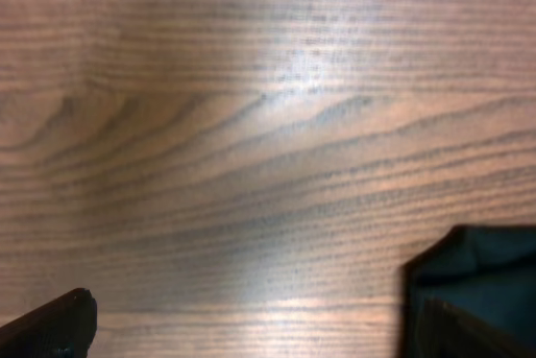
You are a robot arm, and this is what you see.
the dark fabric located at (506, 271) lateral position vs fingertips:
Right by 0.151 m
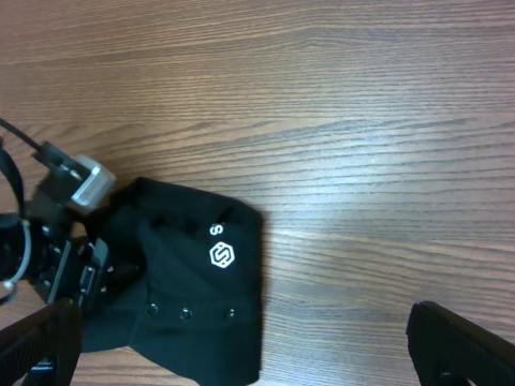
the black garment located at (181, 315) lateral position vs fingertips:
Left by 0.069 m
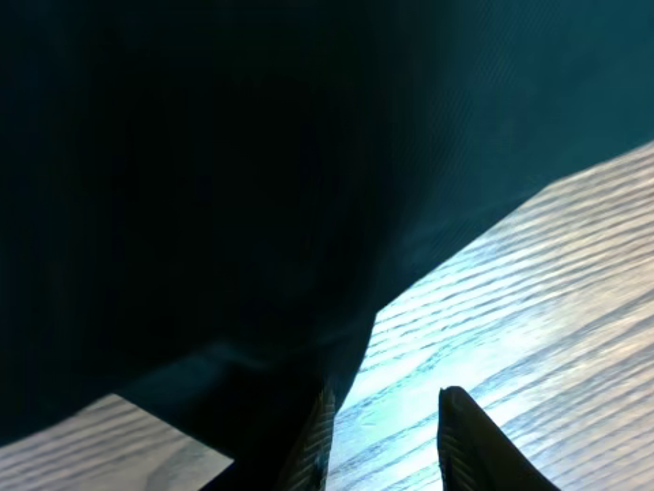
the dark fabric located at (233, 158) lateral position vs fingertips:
Left by 0.031 m
